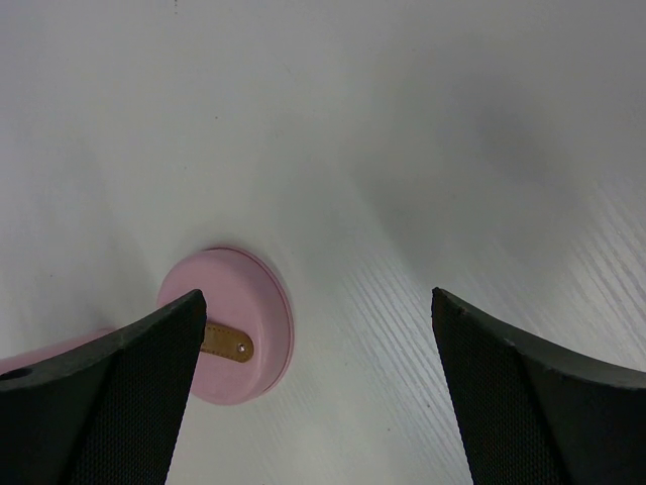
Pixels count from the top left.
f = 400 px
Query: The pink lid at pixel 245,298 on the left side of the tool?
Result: yes
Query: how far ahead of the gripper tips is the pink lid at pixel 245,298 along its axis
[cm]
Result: approx. 5.1 cm
